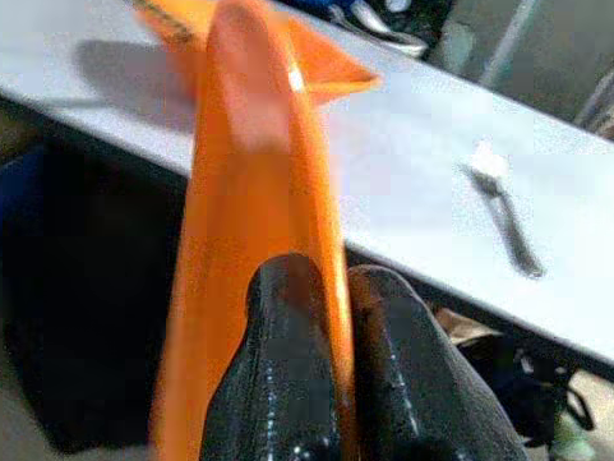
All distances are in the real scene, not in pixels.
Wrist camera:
### Determine the distance from point x=203, y=356 to point x=520, y=207.
Best guess: 34.6 cm.

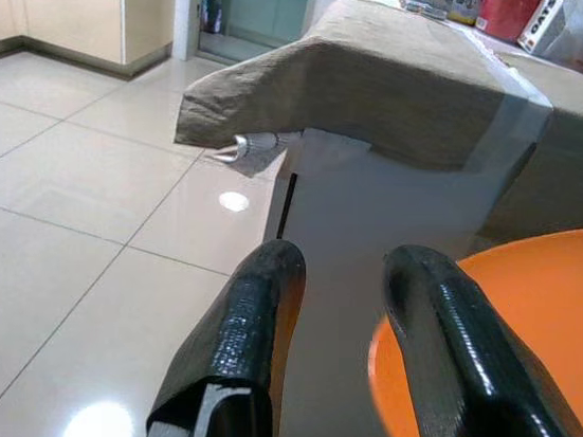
### Determine the distance from point x=341, y=137 to point x=434, y=236.
Best guess: 15.9 cm.

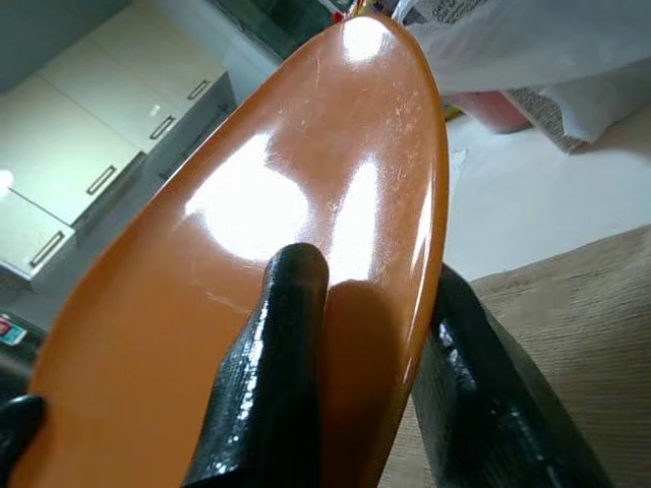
### Determine the distance from point x=530, y=195 to point x=634, y=333.
Best guess: 11.2 cm.

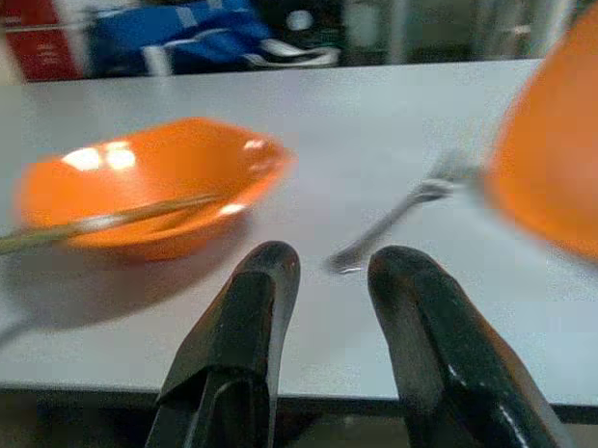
### Determine the distance from point x=552, y=306 to point x=180, y=373.
Best guess: 23.8 cm.

